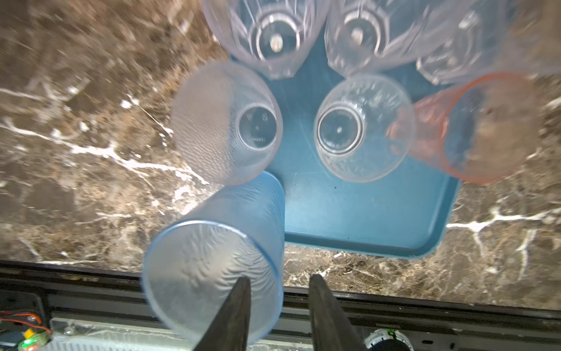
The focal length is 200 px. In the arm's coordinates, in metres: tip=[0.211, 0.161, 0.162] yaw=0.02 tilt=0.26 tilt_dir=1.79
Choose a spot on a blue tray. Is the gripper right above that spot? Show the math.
Blue tray: pixel (384, 217)
Spot straight below the gripper: (281, 272)
Error right in the picture: about 0.122 m
Error up in the picture: about -0.029 m (as if seen from straight overhead; perspective puts the point's pixel above the landing spot)
Picture right, in the arm's axes = (cos(yaw), sin(yaw)) = (cos(0.02), sin(0.02)) = (1.000, 0.020)
Picture up, in the arm's axes = (-sin(yaw), cos(yaw)) = (-0.020, 1.000)
Move = error right * picture right + error up * picture up = 0.122 * (1.000, 0.020) + (-0.029) * (-0.020, 1.000) = (0.123, -0.027) m
Goal = tip + move = (0.211, 0.161) + (0.123, -0.027) = (0.334, 0.134) m
Length of the move = sqrt(0.123^2 + (-0.027)^2) = 0.126 m
Lined up (within 0.02 m)? 0.126 >= 0.02, so no
